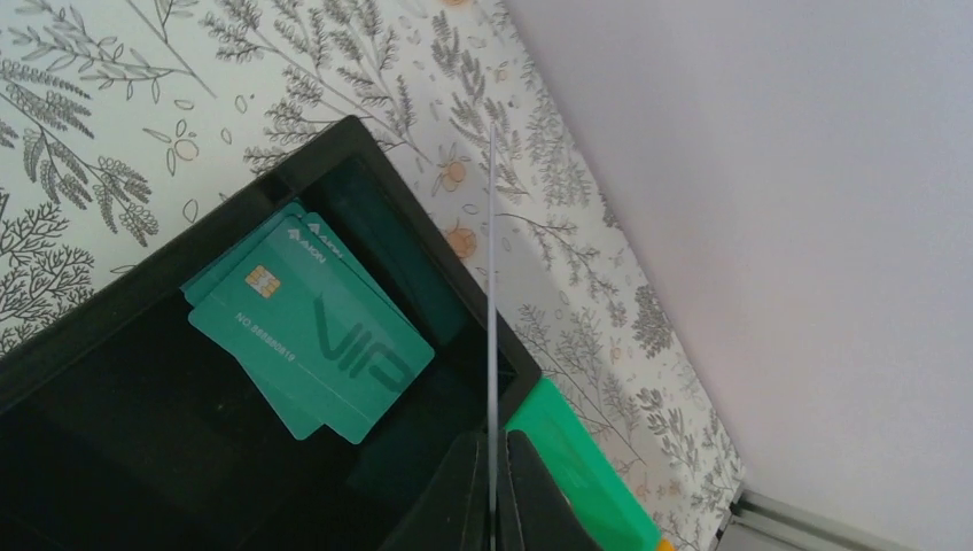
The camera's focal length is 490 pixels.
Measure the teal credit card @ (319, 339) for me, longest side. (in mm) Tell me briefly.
At full length, the teal credit card @ (319, 339) measures close to 85 millimeters.
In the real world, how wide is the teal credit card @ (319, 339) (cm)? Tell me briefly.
The teal credit card @ (319, 339) is approximately 5.5 centimeters in width.
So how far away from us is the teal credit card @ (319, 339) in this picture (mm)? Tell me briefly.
Relative to the camera, the teal credit card @ (319, 339) sits at a depth of 201 millimeters.
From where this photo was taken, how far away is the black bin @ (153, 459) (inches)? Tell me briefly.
The z-distance from the camera to the black bin @ (153, 459) is 7.3 inches.
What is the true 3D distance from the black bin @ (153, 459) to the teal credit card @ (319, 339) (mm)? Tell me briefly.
Between the black bin @ (153, 459) and the teal credit card @ (319, 339), the distance is 74 millimeters.
